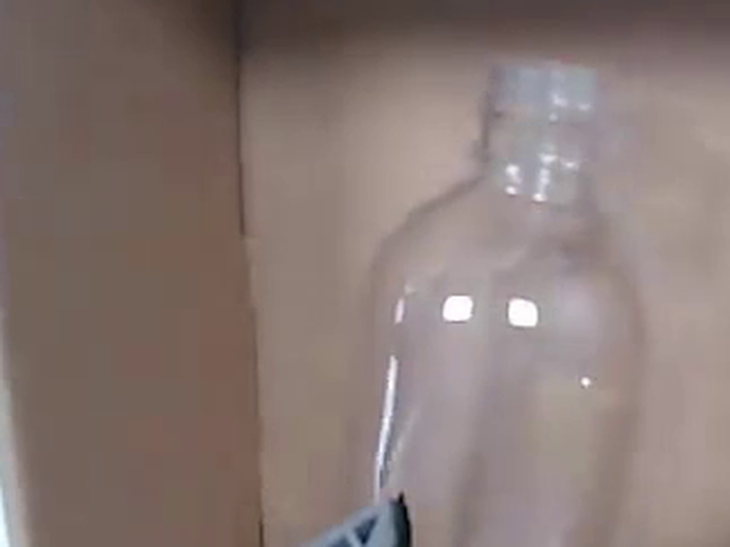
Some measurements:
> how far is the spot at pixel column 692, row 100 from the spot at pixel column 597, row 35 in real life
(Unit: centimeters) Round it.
about 2 centimeters
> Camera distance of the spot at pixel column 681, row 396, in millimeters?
about 158 millimeters
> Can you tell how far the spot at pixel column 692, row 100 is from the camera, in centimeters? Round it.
about 15 centimeters
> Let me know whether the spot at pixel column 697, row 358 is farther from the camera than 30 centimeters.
no
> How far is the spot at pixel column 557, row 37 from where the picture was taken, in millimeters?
about 160 millimeters
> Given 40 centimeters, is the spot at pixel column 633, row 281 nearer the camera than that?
yes
